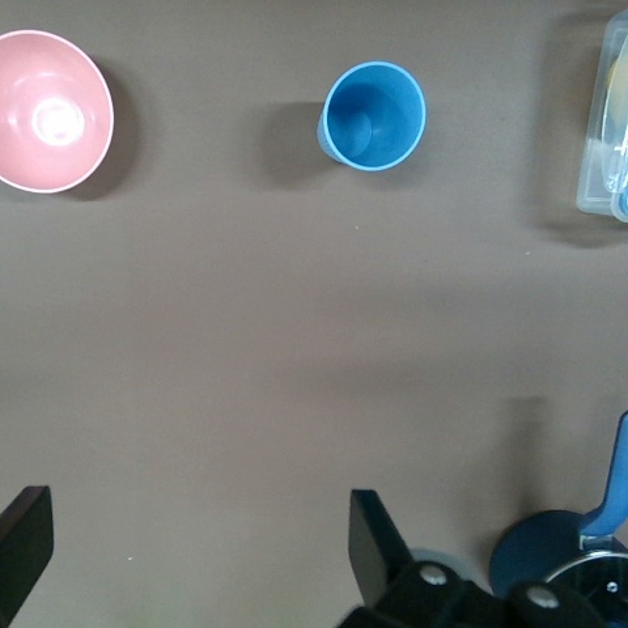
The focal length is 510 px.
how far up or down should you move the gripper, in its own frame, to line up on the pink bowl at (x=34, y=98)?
0.228 m up

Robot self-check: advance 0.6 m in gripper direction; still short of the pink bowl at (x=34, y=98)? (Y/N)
N

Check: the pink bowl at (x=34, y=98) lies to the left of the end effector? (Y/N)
Y

